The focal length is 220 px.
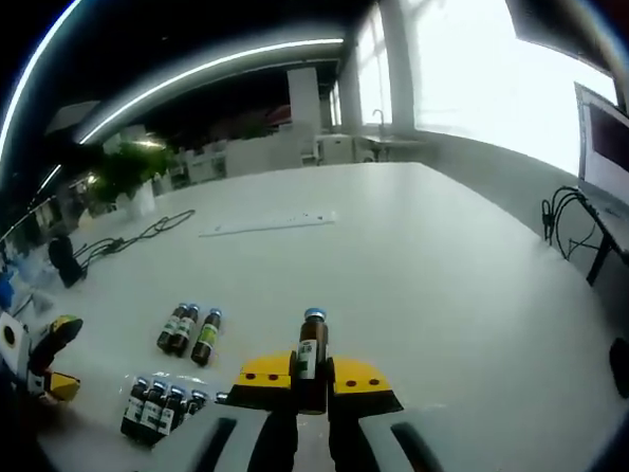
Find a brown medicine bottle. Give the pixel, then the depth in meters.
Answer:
(310, 349), 0.101 meters

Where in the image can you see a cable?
(121, 242)

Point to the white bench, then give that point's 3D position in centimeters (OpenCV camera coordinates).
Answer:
[424,272], at (14.7, 4.8, 27.1)

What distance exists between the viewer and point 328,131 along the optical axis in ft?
15.187

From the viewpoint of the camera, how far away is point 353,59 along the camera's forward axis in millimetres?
3068

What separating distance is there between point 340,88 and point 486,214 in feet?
16.285

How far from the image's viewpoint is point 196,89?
3405 millimetres

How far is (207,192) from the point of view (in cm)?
83.7

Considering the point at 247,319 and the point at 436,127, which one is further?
the point at 436,127

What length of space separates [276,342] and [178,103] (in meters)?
5.177

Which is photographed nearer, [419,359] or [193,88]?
[419,359]

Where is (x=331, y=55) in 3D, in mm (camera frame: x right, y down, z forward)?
(311, -3630, 3401)

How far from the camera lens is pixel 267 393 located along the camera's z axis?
6.5cm

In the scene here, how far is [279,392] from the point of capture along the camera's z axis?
0.215ft

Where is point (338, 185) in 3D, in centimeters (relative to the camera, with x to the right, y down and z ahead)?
(7.3, -15.2, 66.3)

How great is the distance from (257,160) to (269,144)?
0.372ft

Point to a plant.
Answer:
(123,166)

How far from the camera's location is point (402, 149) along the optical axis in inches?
57.22

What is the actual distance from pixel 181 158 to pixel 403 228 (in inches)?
179.03

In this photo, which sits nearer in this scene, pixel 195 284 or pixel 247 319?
pixel 247 319

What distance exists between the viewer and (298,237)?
1.294 feet
